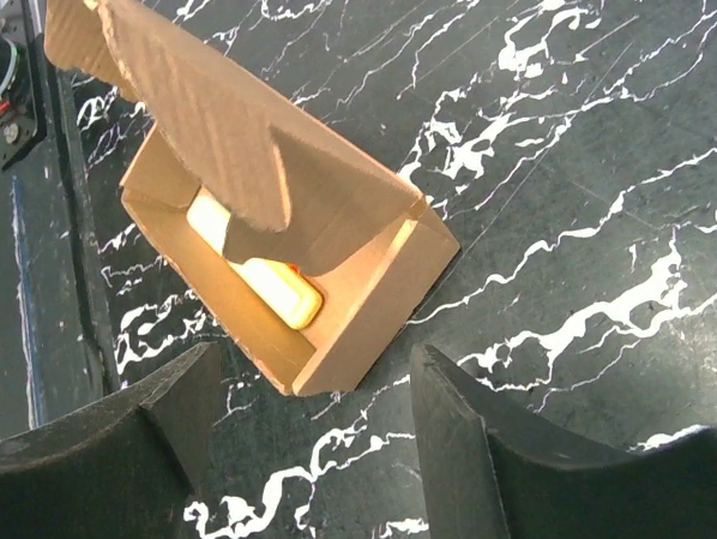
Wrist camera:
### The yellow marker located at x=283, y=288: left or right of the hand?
Left.

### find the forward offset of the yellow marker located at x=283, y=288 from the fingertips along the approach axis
Around 101 mm.

